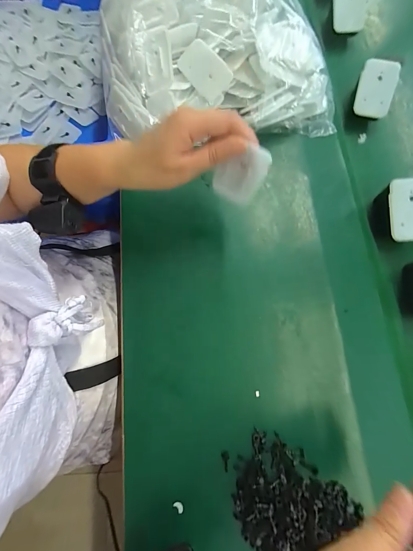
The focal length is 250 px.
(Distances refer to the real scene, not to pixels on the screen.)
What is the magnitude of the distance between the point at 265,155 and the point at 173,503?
0.345 m

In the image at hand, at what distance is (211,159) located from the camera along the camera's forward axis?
205 millimetres

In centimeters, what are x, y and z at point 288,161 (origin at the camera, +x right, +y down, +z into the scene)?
(10.6, -15.2, 32.7)

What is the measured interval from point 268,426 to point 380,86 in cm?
41.8

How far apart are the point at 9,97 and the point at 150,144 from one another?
0.452 m

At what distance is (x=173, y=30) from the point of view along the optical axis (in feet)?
0.928

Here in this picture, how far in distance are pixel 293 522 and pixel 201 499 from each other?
3.47 inches

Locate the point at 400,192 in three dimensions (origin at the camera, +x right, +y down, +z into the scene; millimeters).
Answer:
(211, -94, 286)

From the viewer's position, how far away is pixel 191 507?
0.278m

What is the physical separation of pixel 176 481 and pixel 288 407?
0.458 ft

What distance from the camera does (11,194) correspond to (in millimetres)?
264

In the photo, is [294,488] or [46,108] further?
[46,108]

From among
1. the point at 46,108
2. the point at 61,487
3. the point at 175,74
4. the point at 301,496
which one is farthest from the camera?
the point at 61,487

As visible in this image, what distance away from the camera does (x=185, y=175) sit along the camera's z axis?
0.211m

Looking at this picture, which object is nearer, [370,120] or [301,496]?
[301,496]

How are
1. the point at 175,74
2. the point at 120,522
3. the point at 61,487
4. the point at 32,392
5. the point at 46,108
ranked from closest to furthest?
the point at 32,392 < the point at 175,74 < the point at 46,108 < the point at 120,522 < the point at 61,487

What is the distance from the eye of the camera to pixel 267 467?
0.280m

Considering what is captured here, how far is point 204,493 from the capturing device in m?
0.280

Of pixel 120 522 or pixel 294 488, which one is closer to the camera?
pixel 294 488

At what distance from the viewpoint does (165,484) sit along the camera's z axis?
280mm

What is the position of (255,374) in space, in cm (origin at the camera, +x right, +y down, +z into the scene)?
(5.3, 10.7, 29.9)

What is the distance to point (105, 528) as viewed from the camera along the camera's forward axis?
0.818 metres

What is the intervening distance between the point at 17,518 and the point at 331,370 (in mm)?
1119
